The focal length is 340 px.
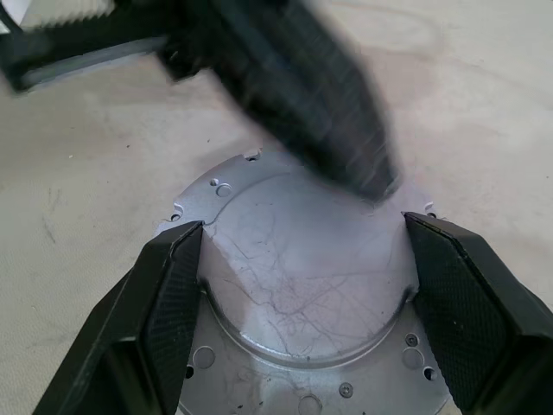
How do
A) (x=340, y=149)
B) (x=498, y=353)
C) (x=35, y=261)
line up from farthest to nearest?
(x=35, y=261) → (x=340, y=149) → (x=498, y=353)

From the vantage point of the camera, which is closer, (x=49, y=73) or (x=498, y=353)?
(x=498, y=353)

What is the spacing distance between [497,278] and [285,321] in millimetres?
47

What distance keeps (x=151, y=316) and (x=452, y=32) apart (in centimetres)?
21.7

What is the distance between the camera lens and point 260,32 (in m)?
0.080

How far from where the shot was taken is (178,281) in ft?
0.241

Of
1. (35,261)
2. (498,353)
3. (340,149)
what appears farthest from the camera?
(35,261)

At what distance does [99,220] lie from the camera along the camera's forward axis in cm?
13.0

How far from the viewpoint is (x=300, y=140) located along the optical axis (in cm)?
8.4

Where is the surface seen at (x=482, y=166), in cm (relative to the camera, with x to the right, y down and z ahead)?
(8.9, -1.7, 14.1)

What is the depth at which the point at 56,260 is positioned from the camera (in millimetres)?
121

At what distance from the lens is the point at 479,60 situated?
17.7 centimetres

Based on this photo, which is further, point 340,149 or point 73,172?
point 73,172

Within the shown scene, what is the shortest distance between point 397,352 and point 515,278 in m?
0.033

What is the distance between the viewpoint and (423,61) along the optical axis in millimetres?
180

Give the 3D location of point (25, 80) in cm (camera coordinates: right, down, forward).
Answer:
(-6.1, -3.1, 8.2)

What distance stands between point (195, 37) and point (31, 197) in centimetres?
10.1

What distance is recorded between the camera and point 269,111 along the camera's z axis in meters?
0.083

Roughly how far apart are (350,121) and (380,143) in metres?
0.011

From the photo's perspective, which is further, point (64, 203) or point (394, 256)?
point (64, 203)

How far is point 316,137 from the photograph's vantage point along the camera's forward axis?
0.081 m

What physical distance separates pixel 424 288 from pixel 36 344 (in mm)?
118

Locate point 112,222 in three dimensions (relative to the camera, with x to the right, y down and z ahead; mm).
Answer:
(-61, 6, 129)
